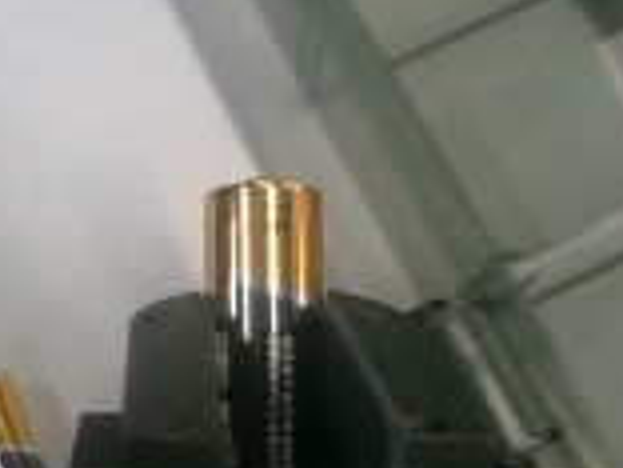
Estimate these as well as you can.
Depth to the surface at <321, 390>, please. 9.4 cm.
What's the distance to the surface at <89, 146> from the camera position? 15.5 cm.
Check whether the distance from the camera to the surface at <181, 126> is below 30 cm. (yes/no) Yes.
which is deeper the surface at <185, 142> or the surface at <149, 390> The surface at <185, 142>.
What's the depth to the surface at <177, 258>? 15.0 cm.
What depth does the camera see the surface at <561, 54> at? 16.5 cm.
